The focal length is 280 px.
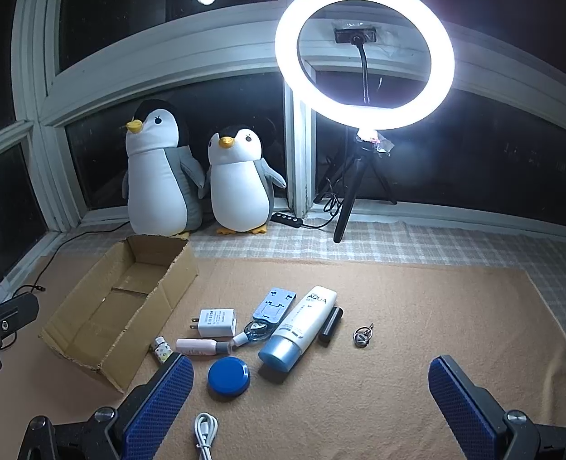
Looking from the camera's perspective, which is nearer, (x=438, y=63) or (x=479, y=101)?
(x=438, y=63)

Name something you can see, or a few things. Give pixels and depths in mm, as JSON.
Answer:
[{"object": "patterned tube", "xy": [162, 349], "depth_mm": 324}]

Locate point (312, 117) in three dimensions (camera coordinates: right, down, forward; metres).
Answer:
(0.052, -0.223, 0.516)

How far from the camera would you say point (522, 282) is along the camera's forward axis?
388 millimetres

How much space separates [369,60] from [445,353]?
48.8 centimetres

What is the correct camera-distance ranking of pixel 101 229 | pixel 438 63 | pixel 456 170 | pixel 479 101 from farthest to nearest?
pixel 101 229 > pixel 456 170 > pixel 479 101 > pixel 438 63

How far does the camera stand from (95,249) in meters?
0.585

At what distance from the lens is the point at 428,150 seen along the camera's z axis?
1.797 ft

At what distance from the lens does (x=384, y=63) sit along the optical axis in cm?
41.8

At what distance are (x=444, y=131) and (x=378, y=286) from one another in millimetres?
385

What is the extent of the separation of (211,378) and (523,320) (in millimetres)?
479

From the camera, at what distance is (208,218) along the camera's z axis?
63.5 centimetres

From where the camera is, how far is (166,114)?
1.634ft

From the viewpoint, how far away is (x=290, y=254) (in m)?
0.505

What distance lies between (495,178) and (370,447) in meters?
0.653

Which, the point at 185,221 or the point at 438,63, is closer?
the point at 438,63

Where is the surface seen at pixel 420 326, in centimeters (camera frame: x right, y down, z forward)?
(19.1, 13.0, 33.7)

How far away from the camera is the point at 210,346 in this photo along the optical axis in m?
0.320
